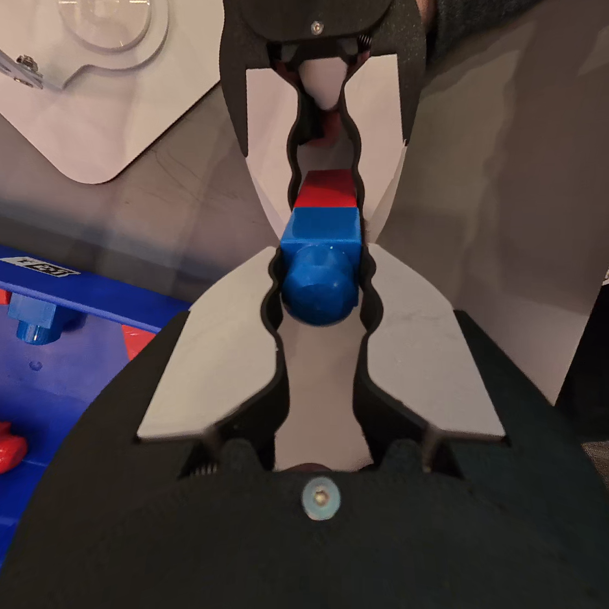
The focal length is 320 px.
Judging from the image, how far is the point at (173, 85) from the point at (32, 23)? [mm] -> 102 millimeters
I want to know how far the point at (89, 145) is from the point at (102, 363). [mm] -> 182 millimeters
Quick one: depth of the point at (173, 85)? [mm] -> 241 millimeters
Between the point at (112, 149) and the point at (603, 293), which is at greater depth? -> the point at (603, 293)
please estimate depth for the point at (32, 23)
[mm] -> 227 millimeters
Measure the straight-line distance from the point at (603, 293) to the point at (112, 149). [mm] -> 504 millimeters
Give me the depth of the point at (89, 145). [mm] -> 251 millimeters
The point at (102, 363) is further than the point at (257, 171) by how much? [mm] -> 136 millimeters
